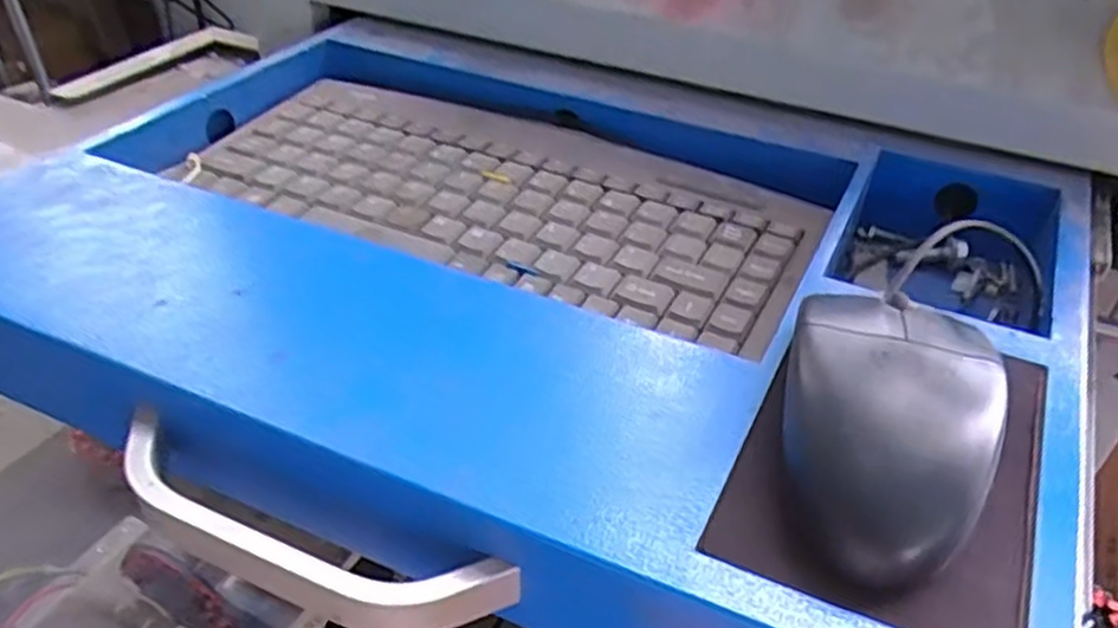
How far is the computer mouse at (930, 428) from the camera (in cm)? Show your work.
Opposite edges: (972, 218), (866, 589)
Physical size ≈ 11.2 cm
Size in pixels = √((972 − 866)² + (589 − 218)²) = 386 px
Focal length ≈ 820 px
Depth = focal length × physical size ÷ size in pixels = 820 × 11.2 ÷ 386 = 23.8 cm
